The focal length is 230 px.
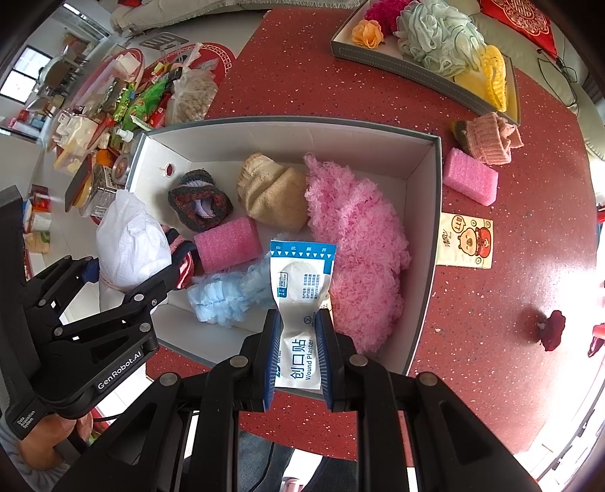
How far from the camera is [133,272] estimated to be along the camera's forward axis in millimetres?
126

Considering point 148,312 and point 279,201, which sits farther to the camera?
point 279,201

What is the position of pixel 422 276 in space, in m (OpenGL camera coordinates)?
(0.088, -0.013, -0.146)

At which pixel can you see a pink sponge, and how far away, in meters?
[471,176], 0.193 meters

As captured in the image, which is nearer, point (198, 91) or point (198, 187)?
point (198, 187)

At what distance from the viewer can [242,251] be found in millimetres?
241

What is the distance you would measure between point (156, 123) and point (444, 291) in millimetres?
729

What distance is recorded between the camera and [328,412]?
236mm

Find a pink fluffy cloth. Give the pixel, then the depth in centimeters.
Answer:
[352,242], 16.9 centimeters

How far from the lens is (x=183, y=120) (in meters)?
0.446

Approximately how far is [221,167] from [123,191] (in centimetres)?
16.1

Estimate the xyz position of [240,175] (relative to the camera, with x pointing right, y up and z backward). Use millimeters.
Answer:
(-57, 85, -222)

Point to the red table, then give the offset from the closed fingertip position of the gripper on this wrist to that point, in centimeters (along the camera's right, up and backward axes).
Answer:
(492,322), offset (23.5, -4.0, -7.0)

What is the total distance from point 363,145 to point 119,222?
0.194m

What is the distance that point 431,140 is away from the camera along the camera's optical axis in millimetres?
136

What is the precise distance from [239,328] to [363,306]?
5.94 inches

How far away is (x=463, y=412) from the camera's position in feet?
0.151

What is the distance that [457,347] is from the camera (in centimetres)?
20.8

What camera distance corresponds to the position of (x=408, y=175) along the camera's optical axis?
210 millimetres

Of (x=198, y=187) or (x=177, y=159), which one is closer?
(x=198, y=187)

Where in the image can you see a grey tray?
[397,63]

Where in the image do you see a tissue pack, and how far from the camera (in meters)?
(465, 240), 0.193 meters
